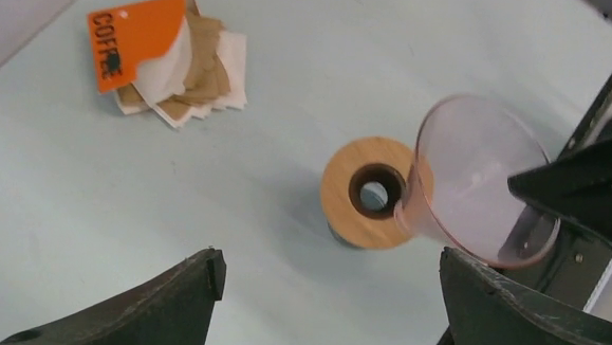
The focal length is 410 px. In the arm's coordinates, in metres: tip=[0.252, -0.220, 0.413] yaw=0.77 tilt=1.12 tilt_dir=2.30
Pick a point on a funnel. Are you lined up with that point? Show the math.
Funnel: pixel (452, 199)
Where the gripper would land if lowered vertically: (309, 292)
Error right in the image ~ 0.103 m
Error up in the image ~ 0.059 m
Image right, in the arm's axes = (cos(yaw), sin(yaw)) = (cos(0.77), sin(0.77)) = (0.718, 0.696)
Image up, in the arm's axes = (-sin(yaw), cos(yaw)) = (-0.696, 0.718)
Move = error right * image right + error up * image up = 0.103 * (0.718, 0.696) + 0.059 * (-0.696, 0.718) = (0.033, 0.114) m
Target = tip + move = (0.252, -0.220) + (0.033, 0.114) = (0.285, -0.106) m
Distance to move = sqrt(0.033**2 + 0.114**2) = 0.119 m
Lined up (within 0.02 m)? 0.119 >= 0.02, so no
